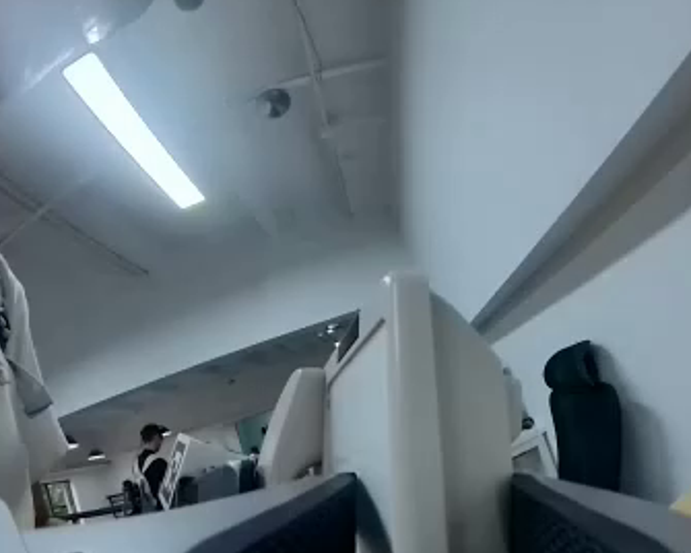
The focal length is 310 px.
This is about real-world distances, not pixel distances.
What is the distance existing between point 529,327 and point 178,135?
2645 mm

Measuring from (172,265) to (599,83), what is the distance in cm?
409.8

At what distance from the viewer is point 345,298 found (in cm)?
333.4

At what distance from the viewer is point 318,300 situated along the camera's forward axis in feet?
11.000

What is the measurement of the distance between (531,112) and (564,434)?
3.903 feet

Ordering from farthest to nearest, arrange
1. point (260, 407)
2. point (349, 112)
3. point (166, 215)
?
point (260, 407)
point (166, 215)
point (349, 112)

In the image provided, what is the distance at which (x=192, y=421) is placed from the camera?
6.891 metres

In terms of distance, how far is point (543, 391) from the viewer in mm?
1325

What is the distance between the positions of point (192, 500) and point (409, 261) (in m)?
3.381

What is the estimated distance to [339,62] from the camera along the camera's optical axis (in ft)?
6.393

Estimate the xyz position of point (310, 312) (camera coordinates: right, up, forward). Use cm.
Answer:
(-36.8, -36.8, 330.2)

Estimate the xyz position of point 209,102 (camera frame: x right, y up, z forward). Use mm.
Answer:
(-961, 1182, 2072)

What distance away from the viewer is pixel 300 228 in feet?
12.186

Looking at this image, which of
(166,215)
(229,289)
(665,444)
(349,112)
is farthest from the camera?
(229,289)

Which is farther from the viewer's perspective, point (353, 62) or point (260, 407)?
point (260, 407)

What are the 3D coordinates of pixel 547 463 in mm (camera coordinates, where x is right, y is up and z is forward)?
(1099, -1051, 1297)

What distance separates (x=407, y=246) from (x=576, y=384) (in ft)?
9.096

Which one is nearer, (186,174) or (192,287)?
(186,174)

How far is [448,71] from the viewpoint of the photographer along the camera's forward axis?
1165mm

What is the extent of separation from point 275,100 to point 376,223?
202.8cm

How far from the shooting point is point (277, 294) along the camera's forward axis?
342.5cm

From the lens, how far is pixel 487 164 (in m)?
1.063

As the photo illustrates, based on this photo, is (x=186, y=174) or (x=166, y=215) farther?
(x=166, y=215)
